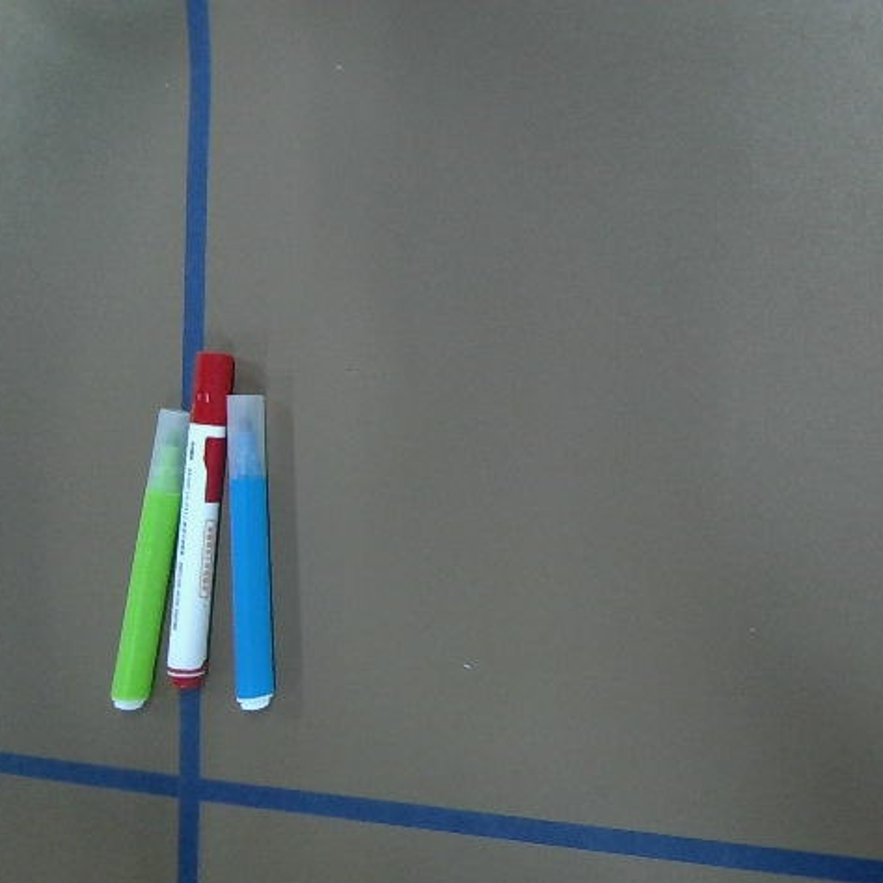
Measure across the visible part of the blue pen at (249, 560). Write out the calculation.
Actual size ~ 13.3 cm
Endpoints: (244, 395), (255, 710)
Size in pixels = sqrt((255 - 244)**2 + (710 - 395)**2) = 315 px
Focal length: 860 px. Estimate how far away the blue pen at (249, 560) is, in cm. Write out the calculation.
Distance = focal length * actual size / size in pixels = 860 * 13.3 / 315 = 36.3 cm
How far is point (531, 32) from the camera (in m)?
0.347
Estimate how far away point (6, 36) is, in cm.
39.7
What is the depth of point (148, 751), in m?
0.385
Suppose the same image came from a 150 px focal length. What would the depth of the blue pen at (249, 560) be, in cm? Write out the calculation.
Distance = focal length * actual size / size in pixels = 150 * 13.3 / 315 = 6.3 cm
